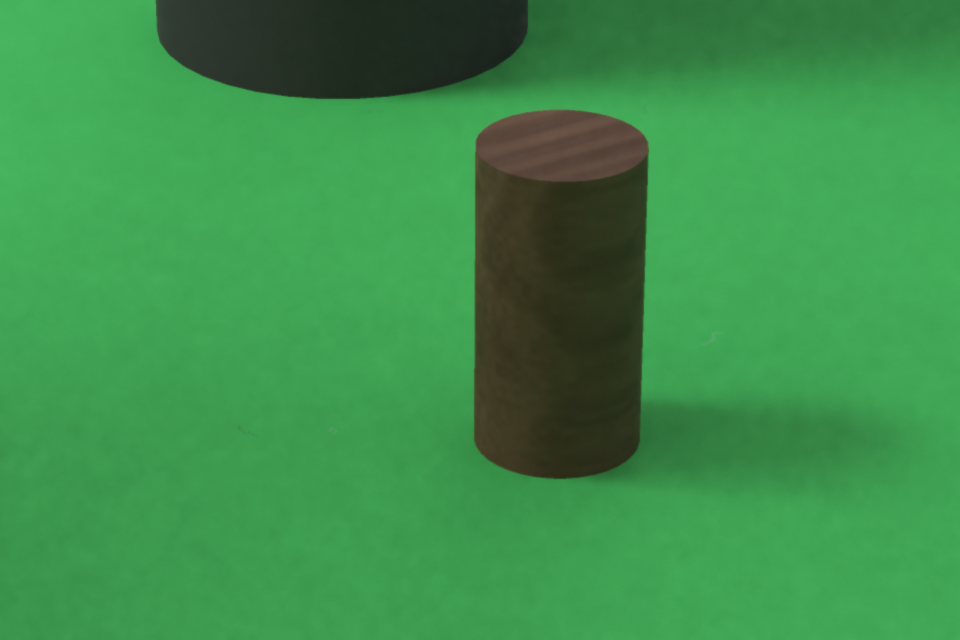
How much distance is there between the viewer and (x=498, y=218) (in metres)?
0.594

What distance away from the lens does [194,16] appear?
0.770 m

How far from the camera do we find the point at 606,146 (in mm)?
598

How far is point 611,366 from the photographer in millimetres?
605

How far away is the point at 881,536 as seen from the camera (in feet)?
1.953

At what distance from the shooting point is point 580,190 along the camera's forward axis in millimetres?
586

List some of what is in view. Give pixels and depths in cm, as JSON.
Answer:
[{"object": "cylinder", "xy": [559, 292], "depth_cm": 59.5}]

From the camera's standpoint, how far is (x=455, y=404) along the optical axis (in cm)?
63.7

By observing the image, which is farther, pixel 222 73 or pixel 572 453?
pixel 222 73

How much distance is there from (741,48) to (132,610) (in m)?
0.273

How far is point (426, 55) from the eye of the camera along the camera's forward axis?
76.4 centimetres

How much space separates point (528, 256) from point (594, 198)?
16mm

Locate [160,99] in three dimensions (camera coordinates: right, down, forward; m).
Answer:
(-0.072, -0.050, 0.763)

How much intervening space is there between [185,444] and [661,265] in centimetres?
11.8

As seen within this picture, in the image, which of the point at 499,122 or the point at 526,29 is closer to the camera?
the point at 499,122

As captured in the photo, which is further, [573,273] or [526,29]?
[526,29]

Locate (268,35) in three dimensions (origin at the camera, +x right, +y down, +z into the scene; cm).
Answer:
(-4.8, -6.4, 75.9)

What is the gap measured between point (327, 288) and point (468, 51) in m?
0.110
